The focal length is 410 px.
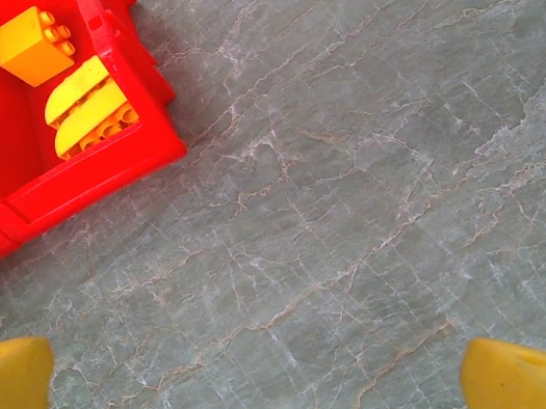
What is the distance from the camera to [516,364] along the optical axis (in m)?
0.078

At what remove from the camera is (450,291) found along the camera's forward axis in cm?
19.9

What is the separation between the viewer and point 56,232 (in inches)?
10.63

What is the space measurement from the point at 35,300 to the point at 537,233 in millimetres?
295

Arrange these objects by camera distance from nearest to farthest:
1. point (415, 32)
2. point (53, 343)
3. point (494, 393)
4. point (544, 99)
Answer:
point (494, 393)
point (544, 99)
point (415, 32)
point (53, 343)

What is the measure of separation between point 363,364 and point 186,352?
0.097 meters

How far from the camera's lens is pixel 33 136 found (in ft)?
0.941

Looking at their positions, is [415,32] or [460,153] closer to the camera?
[460,153]

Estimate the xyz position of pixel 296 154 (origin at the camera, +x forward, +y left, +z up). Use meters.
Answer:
(0.236, -0.014, 0.029)

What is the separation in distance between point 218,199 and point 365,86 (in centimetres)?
10.7

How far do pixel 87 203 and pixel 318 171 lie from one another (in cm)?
13.5

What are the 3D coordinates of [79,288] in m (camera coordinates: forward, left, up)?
(0.256, 0.125, -0.054)

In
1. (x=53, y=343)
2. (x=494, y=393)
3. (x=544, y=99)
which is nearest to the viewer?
(x=494, y=393)

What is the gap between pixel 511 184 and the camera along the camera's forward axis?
203 mm

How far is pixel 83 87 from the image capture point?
24.5 cm

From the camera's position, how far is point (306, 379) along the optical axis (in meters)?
0.208

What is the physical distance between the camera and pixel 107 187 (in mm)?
228

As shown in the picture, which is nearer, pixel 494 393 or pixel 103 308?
pixel 494 393

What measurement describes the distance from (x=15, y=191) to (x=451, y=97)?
261 millimetres

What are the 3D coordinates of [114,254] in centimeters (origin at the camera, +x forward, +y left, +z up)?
(25.4, 10.1, -3.2)

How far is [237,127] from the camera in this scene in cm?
25.0

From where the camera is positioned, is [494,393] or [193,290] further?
[193,290]

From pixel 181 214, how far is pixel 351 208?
10.2 cm
